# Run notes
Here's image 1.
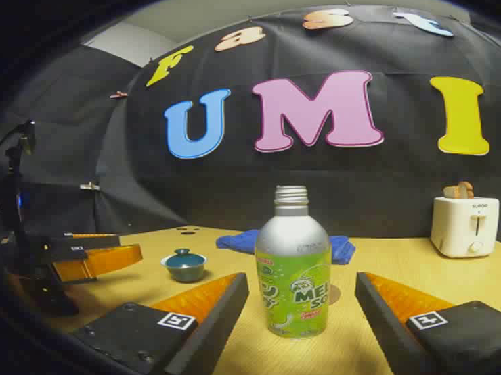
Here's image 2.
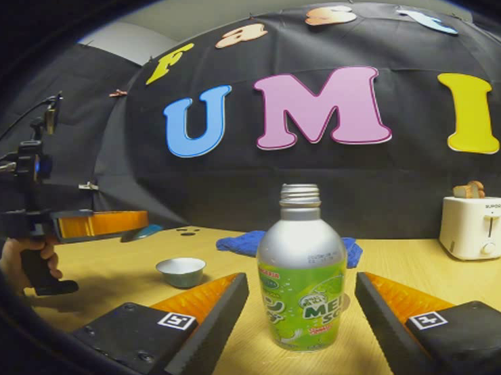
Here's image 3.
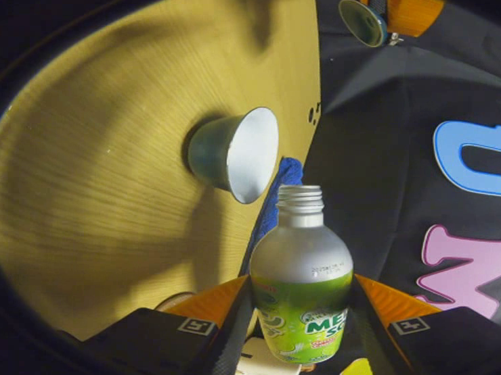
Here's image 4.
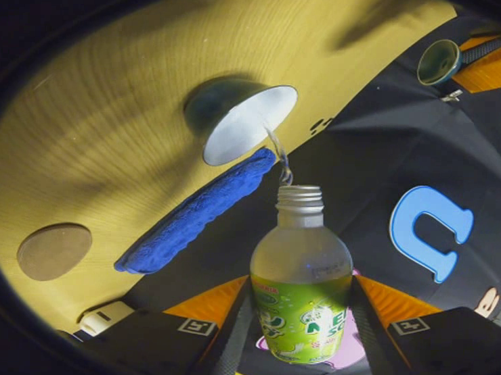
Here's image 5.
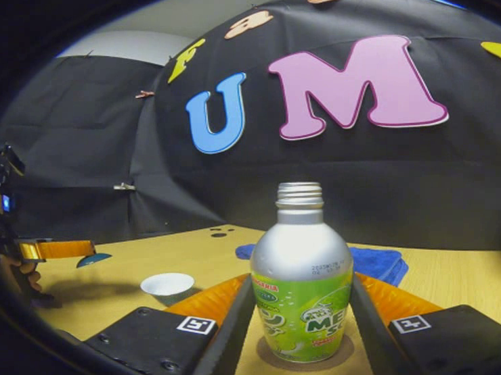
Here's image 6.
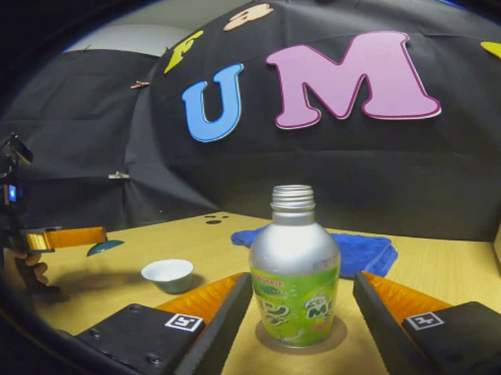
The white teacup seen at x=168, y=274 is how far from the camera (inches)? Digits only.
11.4
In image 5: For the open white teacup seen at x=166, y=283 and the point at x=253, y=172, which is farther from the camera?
point at x=253, y=172
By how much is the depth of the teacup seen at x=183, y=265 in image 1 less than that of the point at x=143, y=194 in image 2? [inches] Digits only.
16.1
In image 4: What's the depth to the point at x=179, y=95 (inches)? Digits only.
5.0
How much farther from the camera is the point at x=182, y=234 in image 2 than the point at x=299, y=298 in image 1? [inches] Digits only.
19.8
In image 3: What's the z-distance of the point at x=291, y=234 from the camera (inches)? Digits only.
4.7
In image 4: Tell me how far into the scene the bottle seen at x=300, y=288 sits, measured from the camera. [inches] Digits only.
3.9
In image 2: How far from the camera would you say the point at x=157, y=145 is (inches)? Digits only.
27.3
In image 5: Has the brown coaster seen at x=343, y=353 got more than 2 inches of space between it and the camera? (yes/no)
Yes.
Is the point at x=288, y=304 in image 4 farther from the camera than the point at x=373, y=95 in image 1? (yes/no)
No.
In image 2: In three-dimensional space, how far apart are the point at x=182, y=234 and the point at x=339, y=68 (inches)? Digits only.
28.4
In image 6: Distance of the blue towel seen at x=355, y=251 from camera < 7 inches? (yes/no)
No.
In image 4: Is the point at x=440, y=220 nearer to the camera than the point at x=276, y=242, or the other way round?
point at x=276, y=242
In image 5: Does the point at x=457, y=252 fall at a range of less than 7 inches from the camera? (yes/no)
No.
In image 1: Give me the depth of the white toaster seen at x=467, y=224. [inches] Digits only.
10.1
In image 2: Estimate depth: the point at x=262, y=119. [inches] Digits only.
22.1
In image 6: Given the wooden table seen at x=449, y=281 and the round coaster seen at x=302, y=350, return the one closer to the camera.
round coaster
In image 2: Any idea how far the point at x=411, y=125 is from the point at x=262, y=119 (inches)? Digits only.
15.3
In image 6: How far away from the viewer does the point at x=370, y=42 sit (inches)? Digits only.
11.6
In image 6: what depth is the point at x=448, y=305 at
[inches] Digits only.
2.4
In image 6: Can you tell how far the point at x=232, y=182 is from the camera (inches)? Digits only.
25.2
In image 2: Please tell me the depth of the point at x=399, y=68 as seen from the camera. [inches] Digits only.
15.3
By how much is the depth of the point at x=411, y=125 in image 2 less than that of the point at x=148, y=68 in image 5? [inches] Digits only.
13.9
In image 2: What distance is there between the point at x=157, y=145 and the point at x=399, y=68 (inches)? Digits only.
30.9
